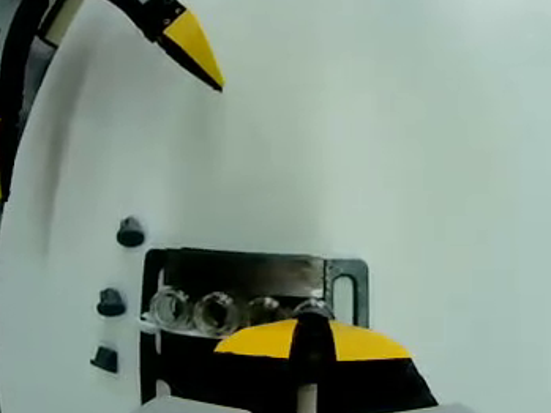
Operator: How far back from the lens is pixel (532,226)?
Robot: 19.9 cm
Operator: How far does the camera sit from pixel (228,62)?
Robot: 24.7 cm
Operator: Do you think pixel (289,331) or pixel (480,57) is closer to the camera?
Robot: pixel (289,331)
